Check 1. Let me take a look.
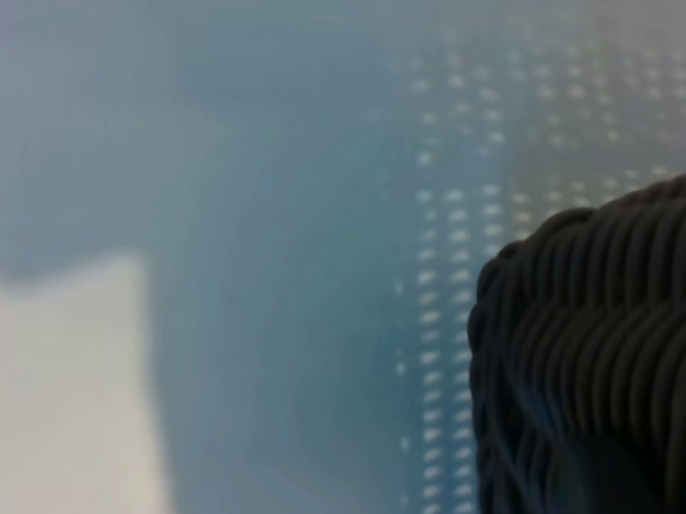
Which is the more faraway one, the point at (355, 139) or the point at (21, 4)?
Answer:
I think the point at (355, 139).
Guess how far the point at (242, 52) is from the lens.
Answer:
Somewhere near 5.9 in.
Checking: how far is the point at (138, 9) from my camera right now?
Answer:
It's 5.5 in away.
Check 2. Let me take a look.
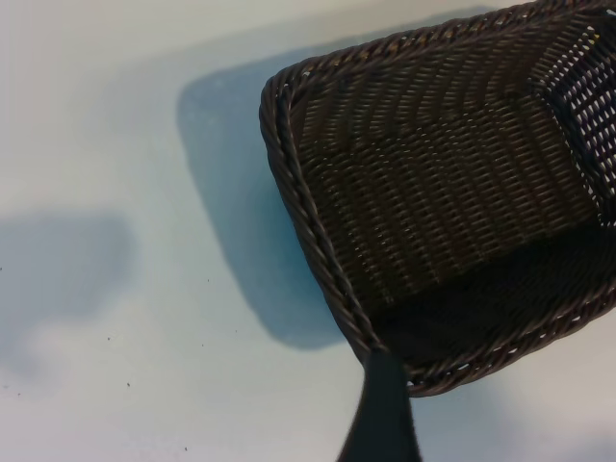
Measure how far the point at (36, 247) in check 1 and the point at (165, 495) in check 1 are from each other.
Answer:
Somewhere around 2.6 in.
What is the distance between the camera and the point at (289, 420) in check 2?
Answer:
About 13.0 in.
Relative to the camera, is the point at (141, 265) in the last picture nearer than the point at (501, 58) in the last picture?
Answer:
yes
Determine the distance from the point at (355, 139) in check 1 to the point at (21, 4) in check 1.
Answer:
I'd say 3.1 in.
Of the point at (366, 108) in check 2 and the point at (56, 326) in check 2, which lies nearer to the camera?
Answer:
Pretty sure it's the point at (56, 326) in check 2.
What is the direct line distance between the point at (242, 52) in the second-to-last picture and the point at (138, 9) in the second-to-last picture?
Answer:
About 0.9 in apart.
